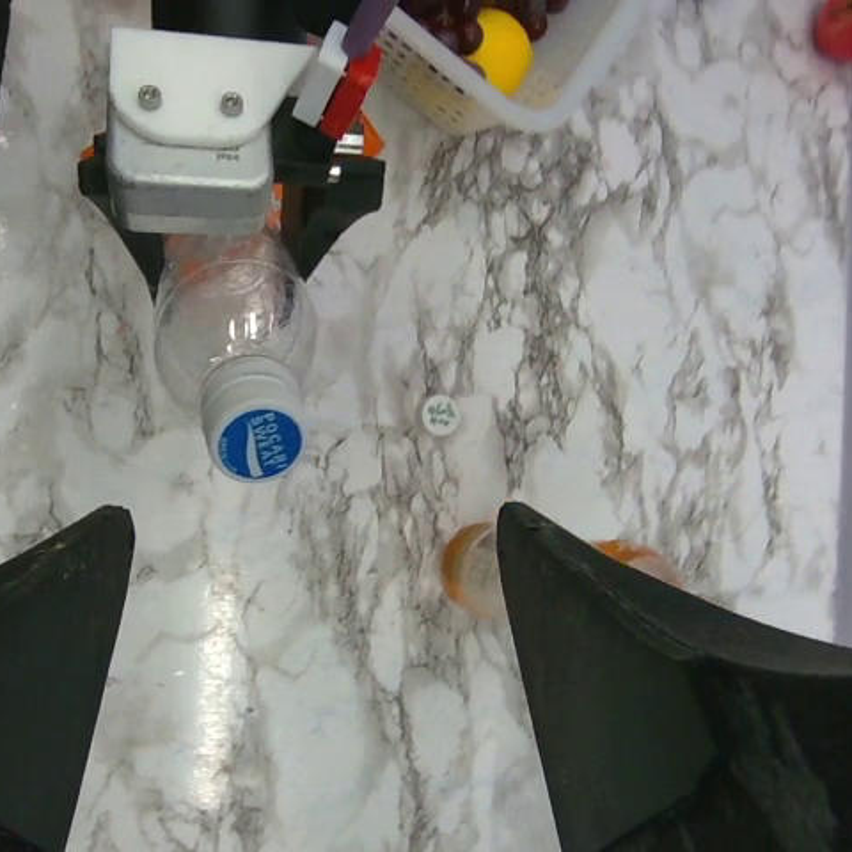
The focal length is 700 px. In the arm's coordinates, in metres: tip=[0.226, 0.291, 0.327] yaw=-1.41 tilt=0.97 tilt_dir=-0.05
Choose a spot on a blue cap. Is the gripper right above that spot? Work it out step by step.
Blue cap: at (256, 442)
Spot straight below the gripper: (189, 495)
Offset right in the image ≈ -0.003 m
Offset up in the image ≈ 0.020 m
Image right, in the arm's axes = (cos(yaw), sin(yaw)) = (cos(-1.41), sin(-1.41)) = (0.160, -0.987)
Image up, in the arm's axes = (-sin(yaw), cos(yaw)) = (0.987, 0.160)
Move = offset right * image right + offset up * image up = -0.003 * (0.160, -0.987) + 0.020 * (0.987, 0.160) = (0.019, 0.006) m
Target = tip + move = (0.226, 0.291) + (0.019, 0.006) = (0.245, 0.297) m
Length of the move = sqrt(0.019^2 + 0.006^2) = 0.01992 m
Lined up (within 0.02 m)? 0.01992 < 0.02, so yes
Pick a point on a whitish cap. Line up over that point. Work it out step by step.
Whitish cap: at (441, 414)
Spot straight below the gripper: (189, 495)
Offset right in the image ≈ 0.173 m
Offset up in the image ≈ 0.054 m
Image right, in the arm's axes = (cos(yaw), sin(yaw)) = (cos(-1.41), sin(-1.41)) = (0.160, -0.987)
Image up, in the arm's axes = (-sin(yaw), cos(yaw)) = (0.987, 0.160)
Move = offset right * image right + offset up * image up = 0.173 * (0.160, -0.987) + 0.054 * (0.987, 0.160) = (0.081, -0.162) m
Target = tip + move = (0.226, 0.291) + (0.081, -0.162) = (0.307, 0.129) m
Length of the move = sqrt(0.081^2 + (-0.162)^2) = 0.181 m
Lined up before moving (within 0.02 m)? 0.181 >= 0.02, so no
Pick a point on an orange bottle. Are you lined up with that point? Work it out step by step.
Orange bottle: at (476, 572)
Spot straight below the gripper: (189, 495)
Offset right in the image ≈ 0.173 m
Offset up in the image ≈ -0.050 m
Image right, in the arm's axes = (cos(yaw), sin(yaw)) = (cos(-1.41), sin(-1.41)) = (0.160, -0.987)
Image up, in the arm's axes = (-sin(yaw), cos(yaw)) = (0.987, 0.160)
Move = offset right * image right + offset up * image up = 0.173 * (0.160, -0.987) + (-0.050) * (0.987, 0.160) = (-0.022, -0.179) m
Target = tip + move = (0.226, 0.291) + (-0.022, -0.179) = (0.204, 0.112) m
Length of the move = sqrt((-0.022)^2 + (-0.179)^2) = 0.180 m
Lined up (within 0.02 m)? 0.180 >= 0.02, so no
